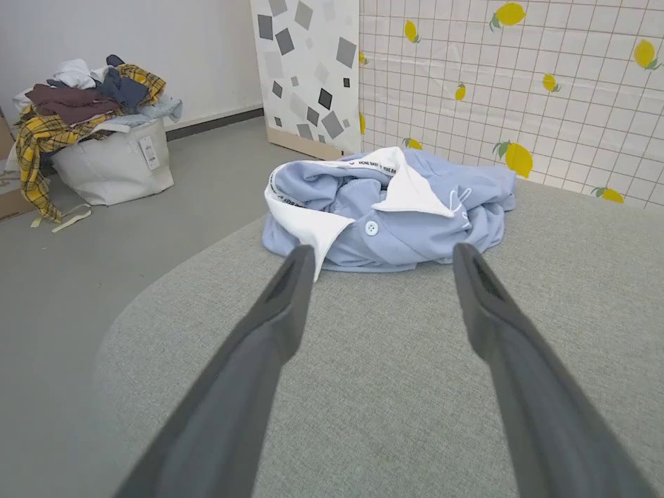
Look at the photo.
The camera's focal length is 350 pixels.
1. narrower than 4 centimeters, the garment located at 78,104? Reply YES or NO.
NO.
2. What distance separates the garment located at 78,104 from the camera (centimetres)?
92.2
